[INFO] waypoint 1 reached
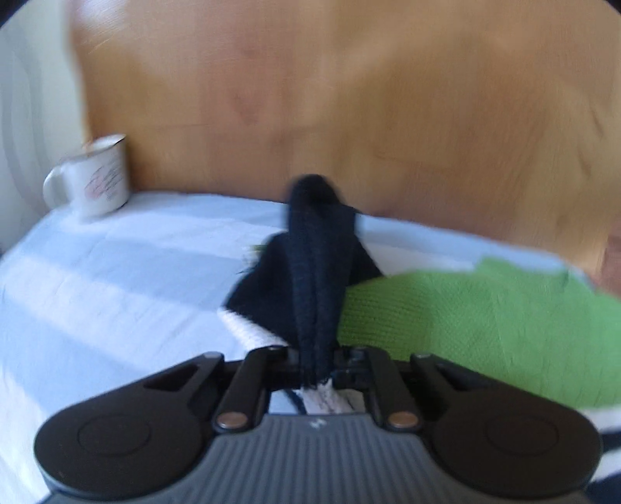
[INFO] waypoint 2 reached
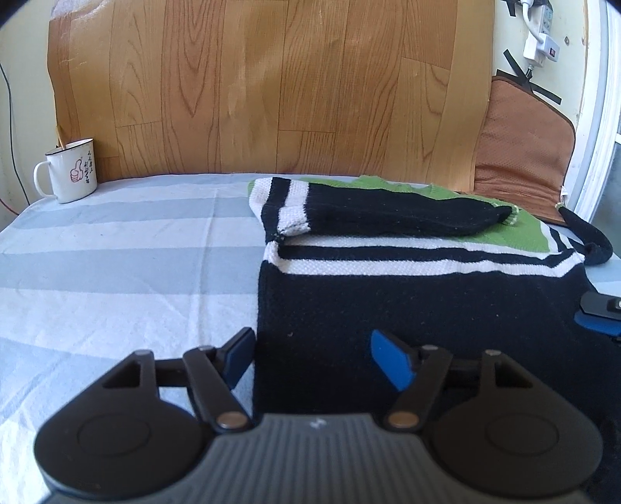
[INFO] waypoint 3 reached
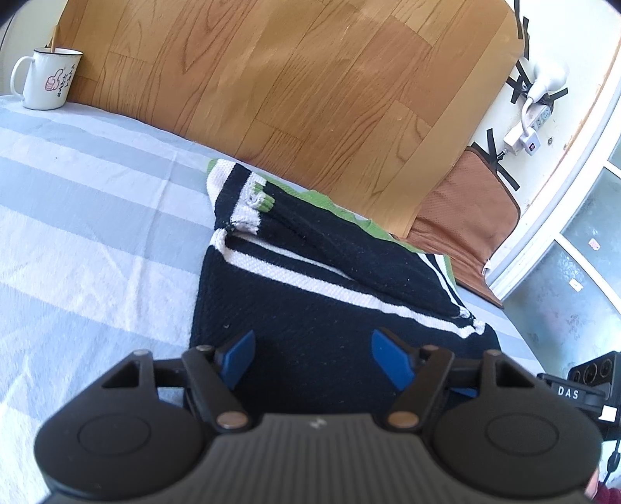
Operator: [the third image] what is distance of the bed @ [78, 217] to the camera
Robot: 15.1 centimeters
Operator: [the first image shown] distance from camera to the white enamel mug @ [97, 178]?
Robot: 26.5 centimeters
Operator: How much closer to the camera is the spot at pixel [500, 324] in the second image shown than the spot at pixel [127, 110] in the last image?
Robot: 13.3 centimeters
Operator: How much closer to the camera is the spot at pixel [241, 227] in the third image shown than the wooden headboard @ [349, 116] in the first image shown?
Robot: 3.7 centimeters
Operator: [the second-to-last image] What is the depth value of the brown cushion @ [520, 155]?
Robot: 45.0 centimeters
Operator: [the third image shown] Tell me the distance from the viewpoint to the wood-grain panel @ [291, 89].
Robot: 36.1 centimeters
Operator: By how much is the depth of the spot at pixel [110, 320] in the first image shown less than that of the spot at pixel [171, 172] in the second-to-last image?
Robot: 23.3 centimeters
